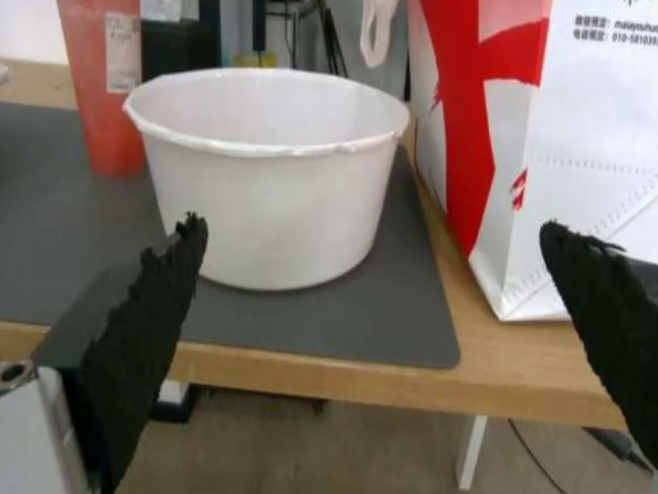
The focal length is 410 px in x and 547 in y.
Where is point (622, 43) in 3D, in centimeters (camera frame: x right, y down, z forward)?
(17.5, -9.1, 23.3)

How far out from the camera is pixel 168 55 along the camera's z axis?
26.97 inches

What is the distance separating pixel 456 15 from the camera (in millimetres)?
296

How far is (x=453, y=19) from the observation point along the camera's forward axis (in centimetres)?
30.1

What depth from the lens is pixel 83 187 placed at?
419mm

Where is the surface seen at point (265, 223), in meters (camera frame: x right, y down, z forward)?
(-0.044, -0.013, 0.288)

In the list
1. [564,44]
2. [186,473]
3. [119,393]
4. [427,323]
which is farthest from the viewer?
[186,473]

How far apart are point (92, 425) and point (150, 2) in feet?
2.464

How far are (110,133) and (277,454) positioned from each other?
93.7 cm

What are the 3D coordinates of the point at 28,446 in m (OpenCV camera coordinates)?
(-0.046, 0.023, 0.064)

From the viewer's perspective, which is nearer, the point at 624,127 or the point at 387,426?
the point at 624,127

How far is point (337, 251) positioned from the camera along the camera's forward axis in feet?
1.059

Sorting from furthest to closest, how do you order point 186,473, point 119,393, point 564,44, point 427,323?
point 186,473, point 427,323, point 564,44, point 119,393

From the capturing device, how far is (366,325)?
30.3 centimetres

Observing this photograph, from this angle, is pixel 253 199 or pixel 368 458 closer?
pixel 253 199

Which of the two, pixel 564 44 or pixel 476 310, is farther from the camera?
pixel 476 310

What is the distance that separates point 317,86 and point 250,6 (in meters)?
1.117

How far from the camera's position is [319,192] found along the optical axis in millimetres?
285

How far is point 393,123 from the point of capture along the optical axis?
14.36 inches

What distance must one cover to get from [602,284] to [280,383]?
0.213 metres

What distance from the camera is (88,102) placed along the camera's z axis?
0.419m

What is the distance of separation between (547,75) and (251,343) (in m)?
0.226

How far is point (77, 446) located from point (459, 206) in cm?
31.2
